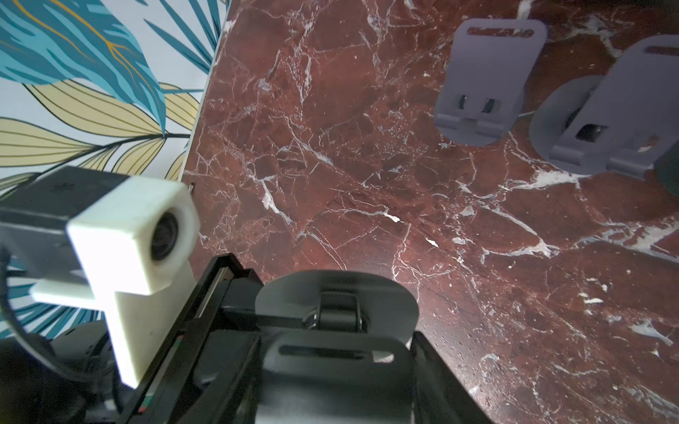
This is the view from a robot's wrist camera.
1. What's the camera depth reading for the dark grey phone stand seen at <496, 49>?
(a) 73.7 centimeters
(b) 18.0 centimeters
(c) 46.1 centimeters
(d) 28.8 centimeters
b
2. The length of the dark grey phone stand seen at <496, 49> is what?
(a) 11.9 centimeters
(b) 5.8 centimeters
(c) 24.4 centimeters
a
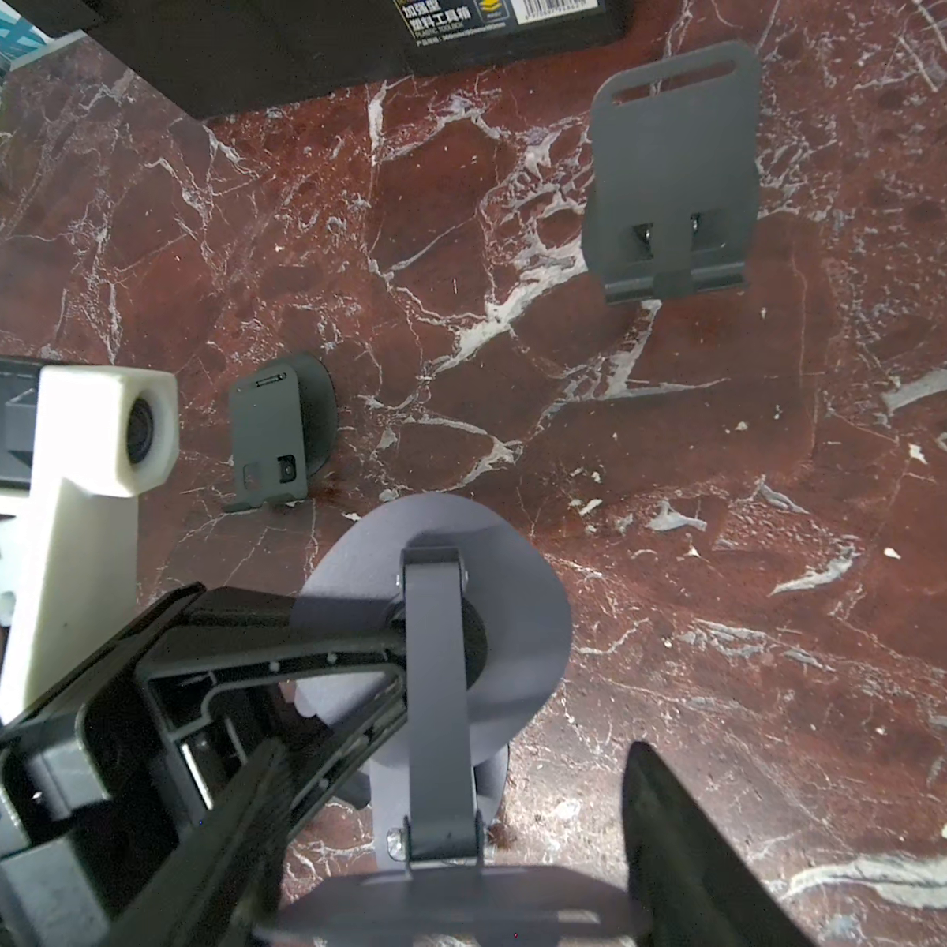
3. What's the camera depth reading for the grey metal phone stand seen at <671, 211>?
(a) 8.7 centimeters
(b) 22.3 centimeters
(c) 13.9 centimeters
(d) 5.4 centimeters
b
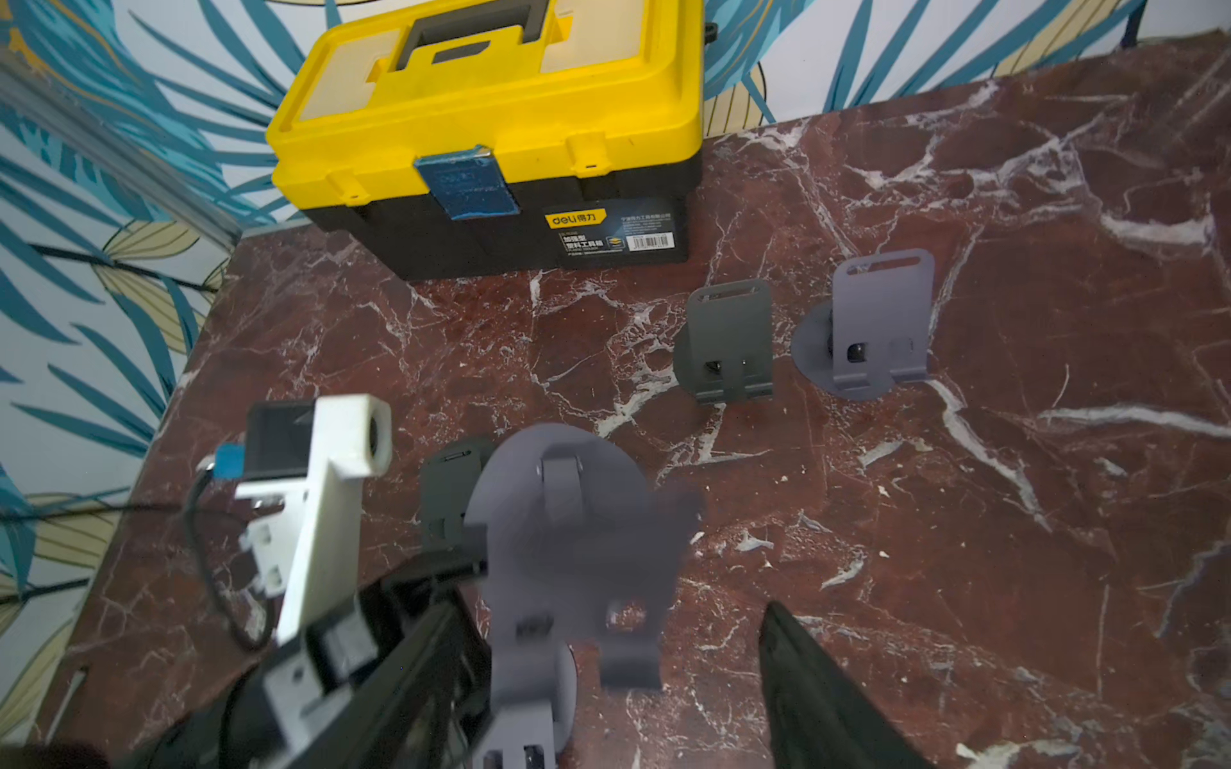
4. What's the camera depth reading for the grey phone stand seen at <861, 340>?
(a) 29.9 centimeters
(b) 15.8 centimeters
a
